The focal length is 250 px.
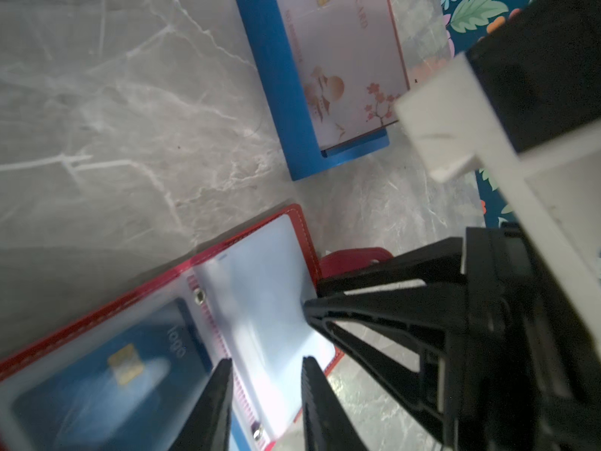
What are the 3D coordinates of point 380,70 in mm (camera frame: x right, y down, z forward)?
(43, -81, 147)

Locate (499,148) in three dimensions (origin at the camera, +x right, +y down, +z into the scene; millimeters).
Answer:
(53, -20, 76)

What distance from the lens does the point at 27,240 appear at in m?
0.072

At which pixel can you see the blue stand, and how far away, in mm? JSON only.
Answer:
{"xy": [275, 89], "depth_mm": 152}

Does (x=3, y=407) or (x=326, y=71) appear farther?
(x=326, y=71)

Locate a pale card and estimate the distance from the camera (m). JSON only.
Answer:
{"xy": [349, 66], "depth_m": 0.148}

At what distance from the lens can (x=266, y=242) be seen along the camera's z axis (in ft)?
0.454

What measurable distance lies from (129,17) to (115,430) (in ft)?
0.510

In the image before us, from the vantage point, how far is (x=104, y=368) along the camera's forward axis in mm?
81

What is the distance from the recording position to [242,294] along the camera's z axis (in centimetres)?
12.5

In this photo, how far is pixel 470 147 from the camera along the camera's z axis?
0.259ft

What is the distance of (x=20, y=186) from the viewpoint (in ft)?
0.236

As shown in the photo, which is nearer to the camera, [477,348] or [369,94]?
[477,348]

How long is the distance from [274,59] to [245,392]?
0.560ft

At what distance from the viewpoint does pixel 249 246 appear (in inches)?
5.11

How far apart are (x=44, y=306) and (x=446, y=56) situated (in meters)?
0.585

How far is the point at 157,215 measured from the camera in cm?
10.2

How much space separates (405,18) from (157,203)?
39.0 centimetres
